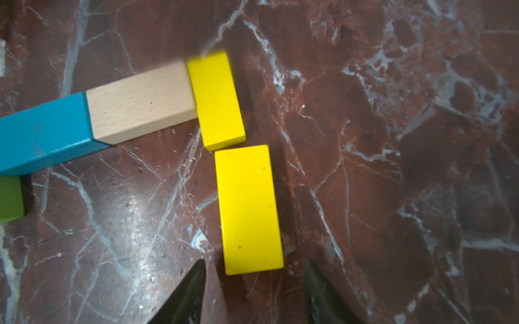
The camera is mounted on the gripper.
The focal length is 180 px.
Q: Quick check: width of one of the yellow blocks? I need it in centimetres.
A: 3.0 cm
Q: What's the camera's distance to the yellow blocks? I need it in centimetres.
A: 9.6 cm
